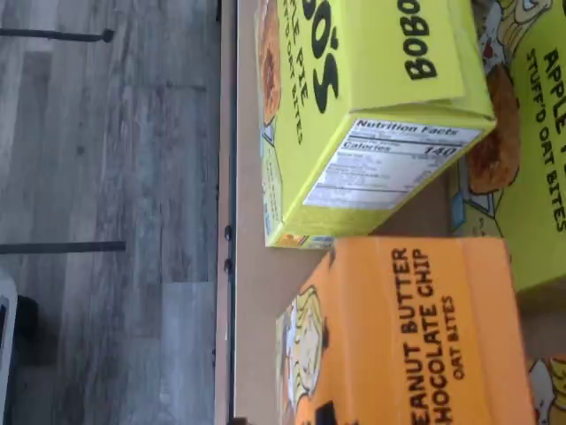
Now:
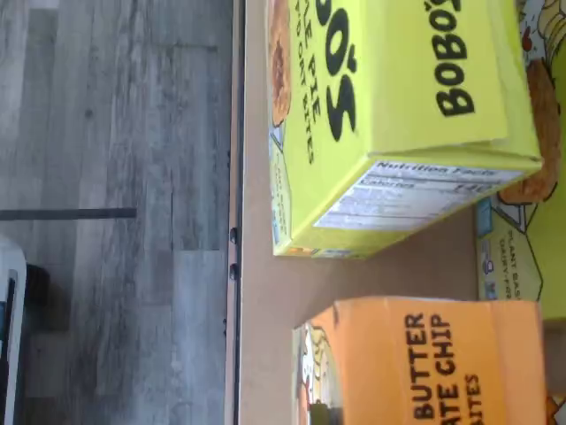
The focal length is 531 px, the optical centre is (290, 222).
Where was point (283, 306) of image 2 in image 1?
[275, 293]
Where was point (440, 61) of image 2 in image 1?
[407, 37]
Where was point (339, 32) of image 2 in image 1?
[322, 20]
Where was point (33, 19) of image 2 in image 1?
[27, 61]
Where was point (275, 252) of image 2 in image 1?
[267, 243]
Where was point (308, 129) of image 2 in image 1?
[297, 114]
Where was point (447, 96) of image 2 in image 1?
[413, 64]
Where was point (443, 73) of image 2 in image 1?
[410, 47]
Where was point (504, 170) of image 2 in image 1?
[464, 128]
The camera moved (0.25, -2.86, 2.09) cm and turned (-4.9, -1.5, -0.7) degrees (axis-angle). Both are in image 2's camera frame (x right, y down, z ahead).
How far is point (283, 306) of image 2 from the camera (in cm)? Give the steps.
Match in image 1: (275, 293)
Lens distortion: small
With the camera's turn undone = (275, 293) rotated by (4.9, 1.5, 0.7) degrees = (288, 247)
Parallax in y = 247 − 306 = -59 px
Pixels from centre = 247 − 222 = 25 px
Depth = (focal length × move down − pixels from centre × move ahead) ÷ parallax = (531 × (-2.86) − 25 × 2.09) ÷ (-59) = (-1518.66 − 52.25) ÷ (-59) = -1570.91 ÷ (-59) = 26.6 cm
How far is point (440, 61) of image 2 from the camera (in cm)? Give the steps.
Match in image 1: (407, 37)
Lens distortion: small
With the camera's turn undone = (407, 37) rotated by (4.9, 1.5, 0.7) degrees = (429, -15)
Parallax in y = -15 − 61 = -76 px
Pixels from centre = -15 − 222 = -237 px
Depth = (focal length × move down − pixels from centre × move ahead) ÷ parallax = (531 × (-2.86) − (-237) × 2.09) ÷ (-76) = (-1518.66 − (-495.33)) ÷ (-76) = -1023.33 ÷ (-76) = 13.5 cm
